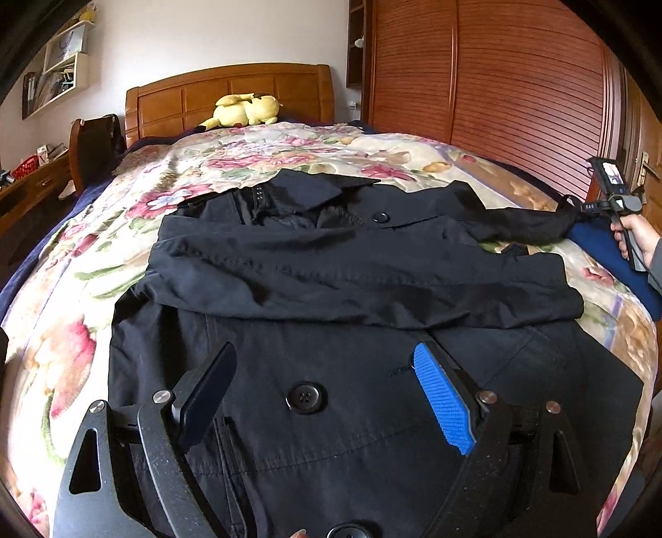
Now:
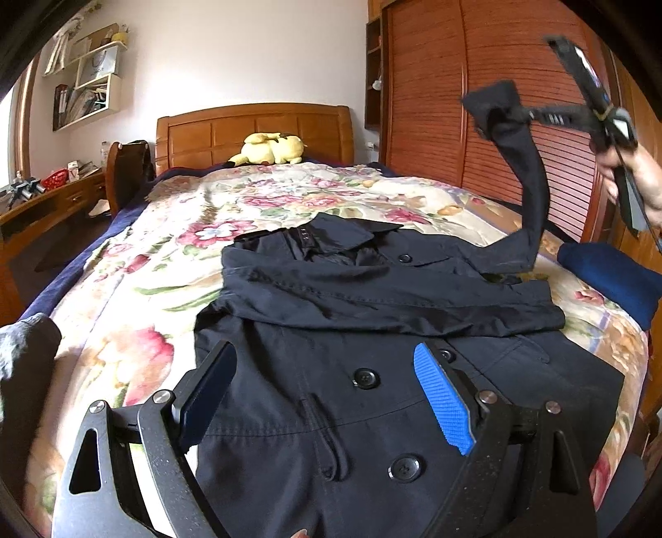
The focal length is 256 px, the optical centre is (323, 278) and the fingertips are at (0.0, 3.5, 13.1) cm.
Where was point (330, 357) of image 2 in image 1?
[261, 361]
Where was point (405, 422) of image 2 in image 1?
[358, 472]
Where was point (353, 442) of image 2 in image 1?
[277, 496]
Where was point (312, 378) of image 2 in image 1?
[231, 394]
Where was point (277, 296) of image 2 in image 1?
[202, 275]
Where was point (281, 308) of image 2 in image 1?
[205, 290]
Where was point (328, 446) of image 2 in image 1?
[237, 502]
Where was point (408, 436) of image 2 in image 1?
[359, 494]
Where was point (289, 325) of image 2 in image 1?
[212, 313]
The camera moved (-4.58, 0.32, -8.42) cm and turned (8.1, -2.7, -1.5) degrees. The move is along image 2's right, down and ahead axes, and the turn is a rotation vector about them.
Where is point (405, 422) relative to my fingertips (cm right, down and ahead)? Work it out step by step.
Match in image 1: (358, 472)
Lens distortion: too large to triangulate
Estimated depth ≈ 17.7 cm
Right of the camera ≈ 6.7 cm
Down from the camera ≈ 11.8 cm
From the fingertips = (right, down, depth) - fingertips = (6.7, 11.8, 17.7) - (0.0, 3.5, 13.1) = (6.7, 8.3, 4.6) cm
Between the fingers? no
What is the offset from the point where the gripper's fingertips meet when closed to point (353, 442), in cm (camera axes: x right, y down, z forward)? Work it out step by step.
Match in image 1: (277, 496)
Lens distortion: too large to triangulate
Estimated depth ≈ 16.5 cm
Right of the camera ≈ 2.3 cm
Down from the camera ≈ 12.5 cm
From the fingertips = (right, down, depth) - fingertips = (2.3, 12.5, 16.5) - (0.0, 3.5, 13.1) = (2.3, 9.0, 3.4) cm
Between the fingers? no
